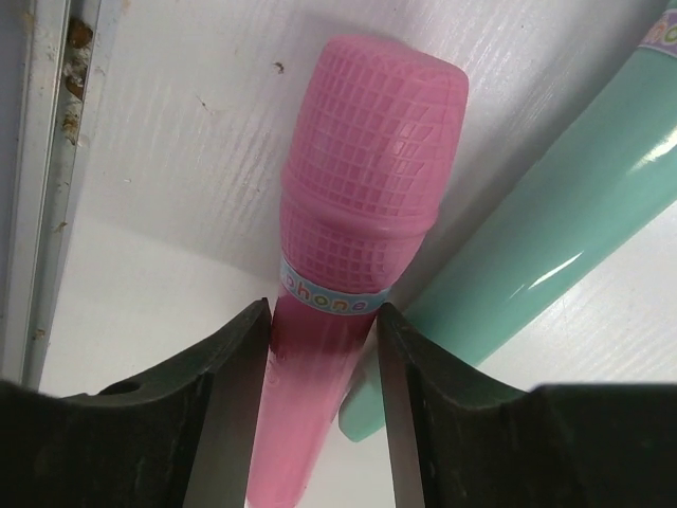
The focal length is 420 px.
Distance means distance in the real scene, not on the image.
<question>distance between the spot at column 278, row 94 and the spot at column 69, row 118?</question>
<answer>0.082 m</answer>
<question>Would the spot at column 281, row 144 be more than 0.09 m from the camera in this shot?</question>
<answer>yep</answer>
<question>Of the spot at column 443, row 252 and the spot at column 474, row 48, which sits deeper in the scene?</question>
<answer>the spot at column 443, row 252</answer>
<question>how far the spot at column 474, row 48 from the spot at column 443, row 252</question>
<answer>0.068 m</answer>
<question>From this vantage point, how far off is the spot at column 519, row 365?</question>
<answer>0.182 m</answer>
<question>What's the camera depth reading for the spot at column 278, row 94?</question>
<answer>0.129 m</answer>
